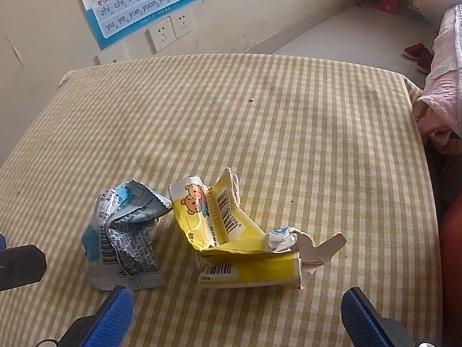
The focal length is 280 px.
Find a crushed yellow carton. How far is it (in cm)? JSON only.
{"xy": [237, 254], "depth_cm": 16.0}
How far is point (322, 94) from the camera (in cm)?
29.0
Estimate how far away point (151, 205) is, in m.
0.209
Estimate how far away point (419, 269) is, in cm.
18.1
